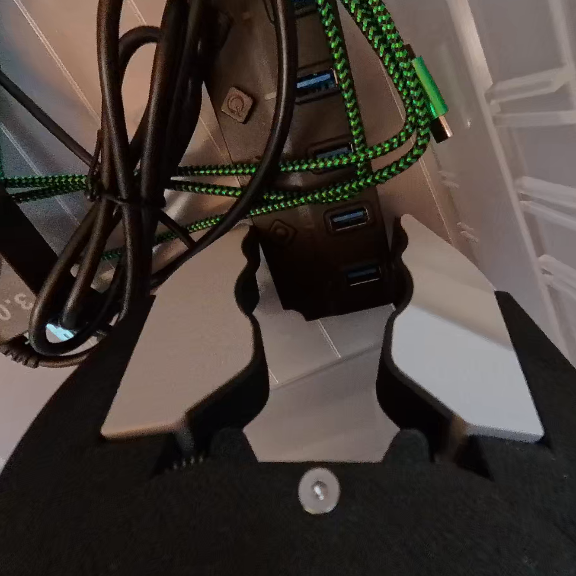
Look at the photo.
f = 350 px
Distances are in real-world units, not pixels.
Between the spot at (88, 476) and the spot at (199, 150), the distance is 11.1 cm.
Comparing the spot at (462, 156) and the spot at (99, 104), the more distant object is the spot at (99, 104).
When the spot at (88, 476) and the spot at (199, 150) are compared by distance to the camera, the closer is the spot at (88, 476).
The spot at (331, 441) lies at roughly 19.8 cm from the camera.
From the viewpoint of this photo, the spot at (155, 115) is 9.4 cm away.
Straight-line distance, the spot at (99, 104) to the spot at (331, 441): 19.1 cm.
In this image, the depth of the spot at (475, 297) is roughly 8.7 cm.
